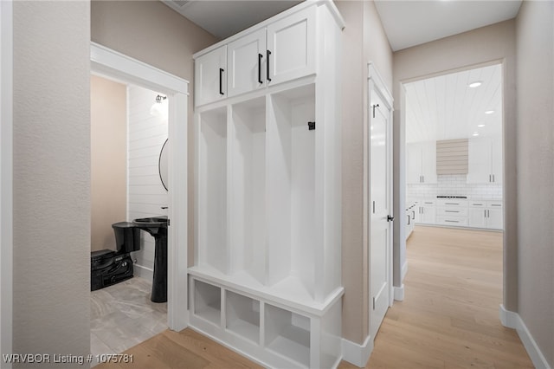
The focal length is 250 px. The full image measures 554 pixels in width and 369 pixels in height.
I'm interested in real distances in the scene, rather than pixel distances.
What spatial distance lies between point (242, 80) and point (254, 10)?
0.66m

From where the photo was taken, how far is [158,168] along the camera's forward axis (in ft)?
10.5

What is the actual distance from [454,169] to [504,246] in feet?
20.7

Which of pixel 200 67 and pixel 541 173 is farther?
pixel 200 67

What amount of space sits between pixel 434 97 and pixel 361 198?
3283 millimetres

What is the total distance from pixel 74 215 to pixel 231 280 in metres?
1.33

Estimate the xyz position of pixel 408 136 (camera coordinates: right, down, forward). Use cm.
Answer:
(375, -137, 706)

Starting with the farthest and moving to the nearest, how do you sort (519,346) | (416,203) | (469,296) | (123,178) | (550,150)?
1. (416,203)
2. (123,178)
3. (469,296)
4. (519,346)
5. (550,150)

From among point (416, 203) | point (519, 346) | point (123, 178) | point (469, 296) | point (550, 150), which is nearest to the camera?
point (550, 150)

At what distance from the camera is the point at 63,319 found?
30.8 inches

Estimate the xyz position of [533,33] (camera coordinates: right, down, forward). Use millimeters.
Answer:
(1827, -1075, 1759)

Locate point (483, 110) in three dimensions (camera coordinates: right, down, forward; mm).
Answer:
(3849, -1380, 4605)

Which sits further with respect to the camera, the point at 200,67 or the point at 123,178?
the point at 123,178

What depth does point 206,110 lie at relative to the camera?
2201 millimetres

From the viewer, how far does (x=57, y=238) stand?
0.77 meters

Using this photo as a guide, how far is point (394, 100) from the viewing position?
2.76 meters

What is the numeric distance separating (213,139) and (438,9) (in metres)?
2.24

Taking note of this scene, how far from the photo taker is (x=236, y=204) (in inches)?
81.1

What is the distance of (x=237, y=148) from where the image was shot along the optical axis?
209 cm

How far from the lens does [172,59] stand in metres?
2.11

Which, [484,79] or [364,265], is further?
[484,79]

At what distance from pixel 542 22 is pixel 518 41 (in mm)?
635

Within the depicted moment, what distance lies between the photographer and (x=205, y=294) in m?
2.32
